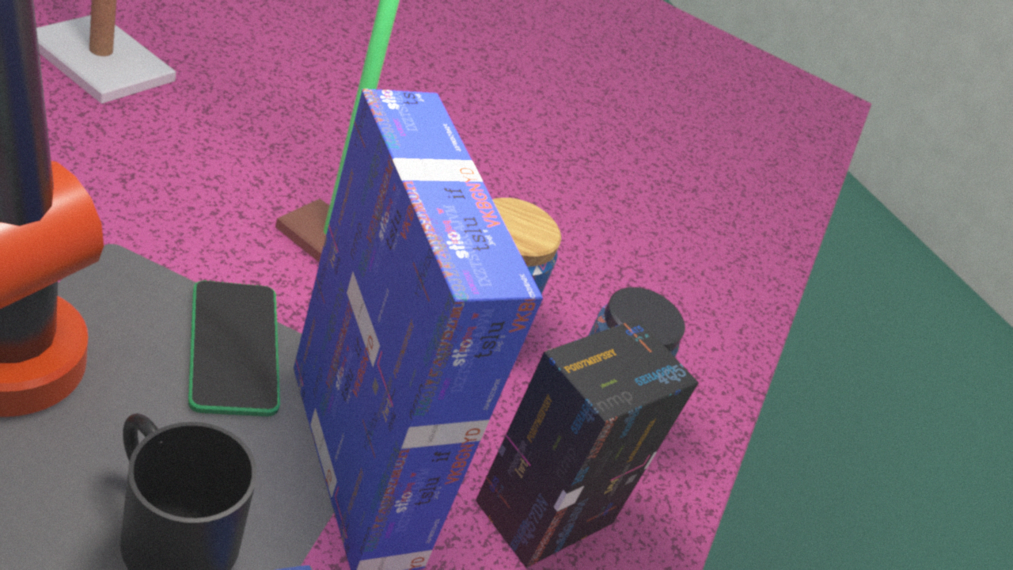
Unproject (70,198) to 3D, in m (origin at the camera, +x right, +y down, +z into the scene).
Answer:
(-0.288, -0.057, 0.696)

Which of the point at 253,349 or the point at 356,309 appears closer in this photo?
the point at 356,309

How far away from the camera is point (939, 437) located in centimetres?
228.7

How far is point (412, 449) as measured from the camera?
2.116ft

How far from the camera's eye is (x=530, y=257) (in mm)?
847

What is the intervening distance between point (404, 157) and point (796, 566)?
1.494m

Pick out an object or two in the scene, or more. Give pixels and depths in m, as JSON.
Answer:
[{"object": "phone", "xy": [233, 350], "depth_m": 0.843}]

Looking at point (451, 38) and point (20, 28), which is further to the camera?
point (451, 38)

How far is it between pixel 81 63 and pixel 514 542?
0.651 metres

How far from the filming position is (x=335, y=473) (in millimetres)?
763

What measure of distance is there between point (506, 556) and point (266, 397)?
0.221 m

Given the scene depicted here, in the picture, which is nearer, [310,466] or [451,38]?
[310,466]

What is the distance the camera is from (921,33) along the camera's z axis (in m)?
2.821

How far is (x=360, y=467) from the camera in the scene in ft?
2.332

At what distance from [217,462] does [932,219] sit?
2560 millimetres

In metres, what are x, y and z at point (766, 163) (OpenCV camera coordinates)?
(0.334, -0.156, 1.354)

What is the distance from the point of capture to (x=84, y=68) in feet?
3.433

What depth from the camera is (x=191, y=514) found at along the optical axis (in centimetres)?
72.8
